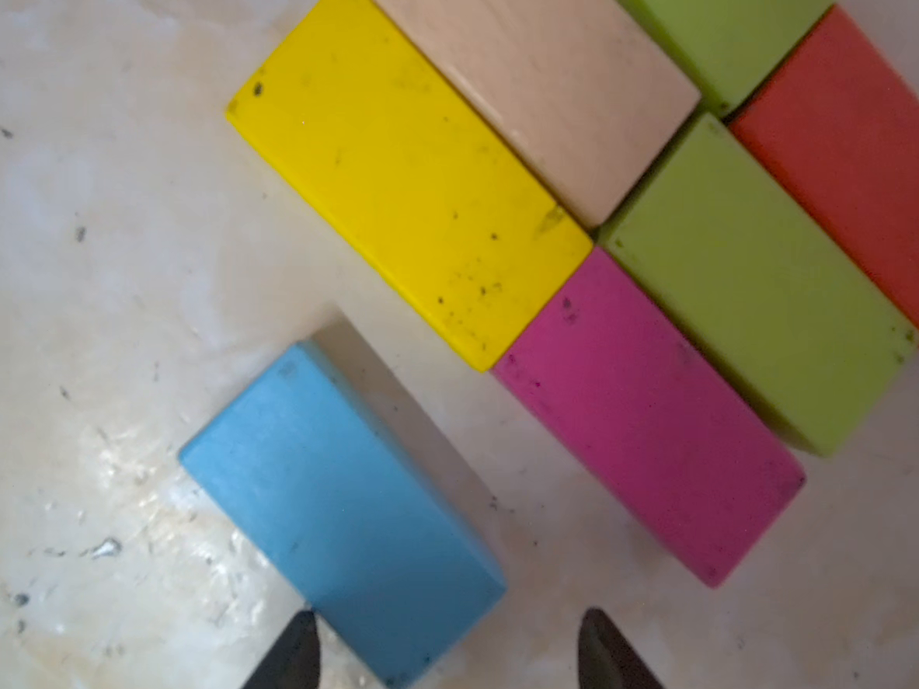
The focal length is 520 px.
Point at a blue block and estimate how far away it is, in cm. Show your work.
Pixel: (297, 461)
Endpoints: (240, 396), (462, 635)
Size in pixels = √((462 − 240)² + (635 − 396)²) = 326 px
Physical size ≈ 5.6 cm
Distance from the camera = focal length × physical size ÷ size in pixels = 520 × 5.6 ÷ 326 = 8.9 cm
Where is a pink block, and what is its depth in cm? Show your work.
Pixel: (603, 370)
Endpoints: (544, 308), (764, 530)
Size in pixels = √((764 − 544)² + (530 − 308)²) = 313 px
Physical size ≈ 5.9 cm
Distance from the camera = focal length × physical size ÷ size in pixels = 520 × 5.9 ÷ 313 = 9.8 cm
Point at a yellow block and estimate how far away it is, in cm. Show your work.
Pixel: (349, 111)
Endpoints: (283, 43), (542, 305)
Size in pixels = √((542 − 283)² + (305 − 43)²) = 368 px
Physical size ≈ 6.0 cm
Distance from the camera = focal length × physical size ÷ size in pixels = 520 × 6.0 ÷ 368 = 8.5 cm
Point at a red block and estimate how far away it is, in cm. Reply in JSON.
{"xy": [836, 123], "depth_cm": 9.7}
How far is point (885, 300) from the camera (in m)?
0.100
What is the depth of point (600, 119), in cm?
9.3
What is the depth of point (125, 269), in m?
0.099
